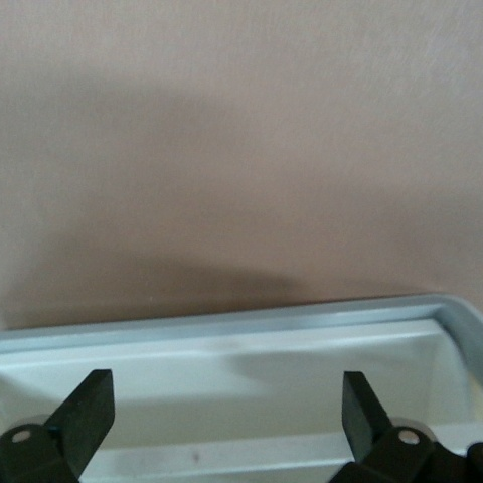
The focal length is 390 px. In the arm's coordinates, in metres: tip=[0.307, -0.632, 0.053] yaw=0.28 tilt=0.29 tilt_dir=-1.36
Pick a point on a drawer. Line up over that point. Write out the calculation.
Drawer: pixel (229, 382)
Going straight down, the gripper lands at: (228, 393)
Gap right in the image ≈ -0.002 m
Gap up in the image ≈ -0.022 m (measured parallel to the ground, though from here the point appears above the landing spot)
Image right, in the arm's axes = (cos(yaw), sin(yaw)) = (cos(0.28), sin(0.28)) = (0.961, 0.276)
Image up, in the arm's axes = (-sin(yaw), cos(yaw)) = (-0.276, 0.961)
Move = gap right * image right + gap up * image up = -0.002 * (0.961, 0.276) + (-0.022) * (-0.276, 0.961) = (0.004, -0.022) m
Goal = tip + move = (0.307, -0.632) + (0.004, -0.022) = (0.311, -0.654) m
Length of the move = sqrt(0.004^2 + (-0.022)^2) = 0.022 m
Lined up before moving (within 0.02 m)? 0.022 >= 0.02, so no
